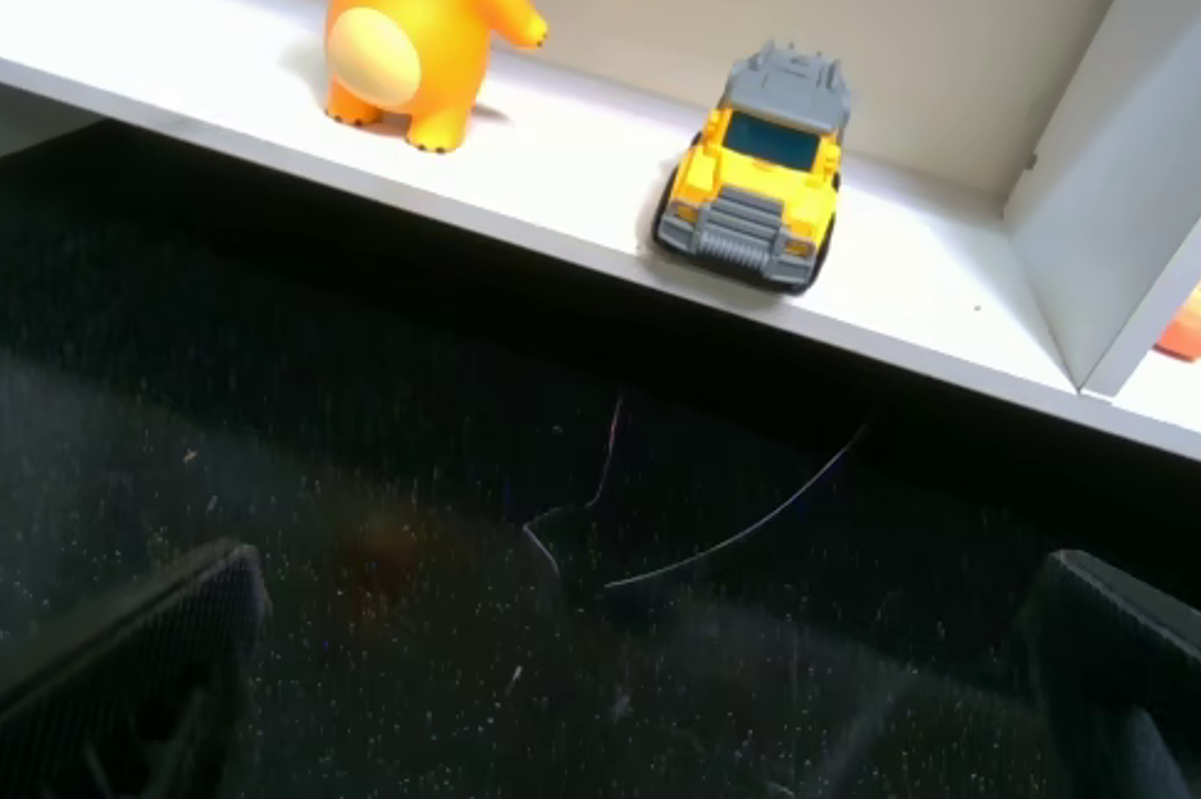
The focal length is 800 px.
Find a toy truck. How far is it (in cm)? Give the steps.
Pixel: (743, 220)
Opposite edges: (697, 139), (840, 187)
Size in the image = √((840 - 697)² + (187 - 139)²) = 151 px
True size ≈ 5.2 cm
Depth = focal length × true size / size in the image = 800 × 5.2 / 151 = 27.5 cm
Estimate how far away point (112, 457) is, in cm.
29.2
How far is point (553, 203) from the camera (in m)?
0.32
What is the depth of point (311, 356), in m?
0.36
